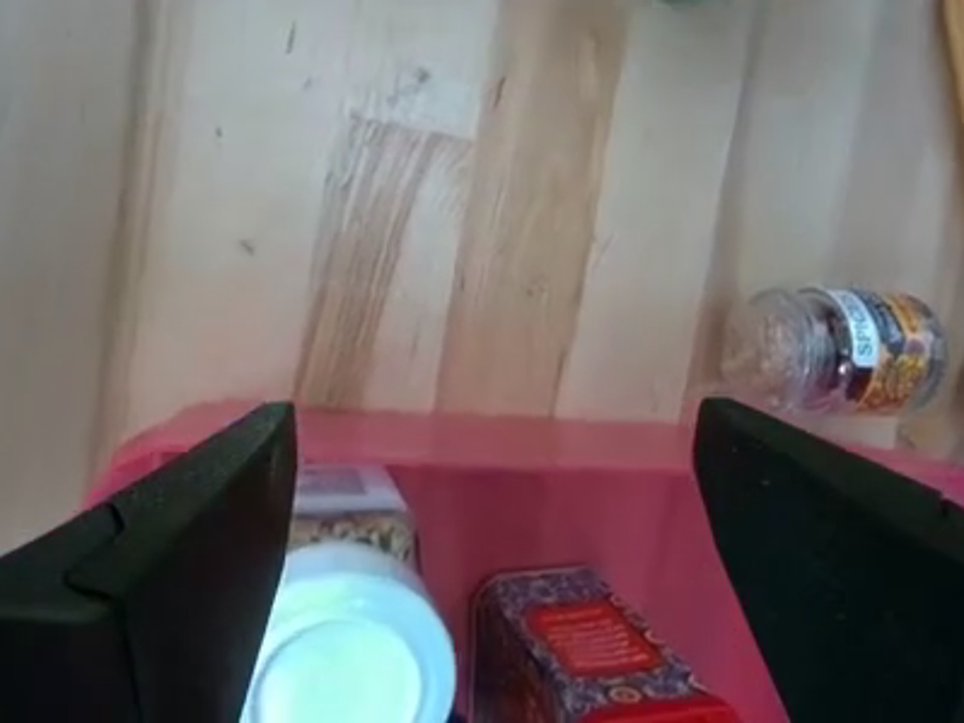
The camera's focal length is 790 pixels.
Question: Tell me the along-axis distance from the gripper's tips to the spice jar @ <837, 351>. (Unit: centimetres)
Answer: 11.7 centimetres

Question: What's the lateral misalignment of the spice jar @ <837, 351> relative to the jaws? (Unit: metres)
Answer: right: 0.112 metres

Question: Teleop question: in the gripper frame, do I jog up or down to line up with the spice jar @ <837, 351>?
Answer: down

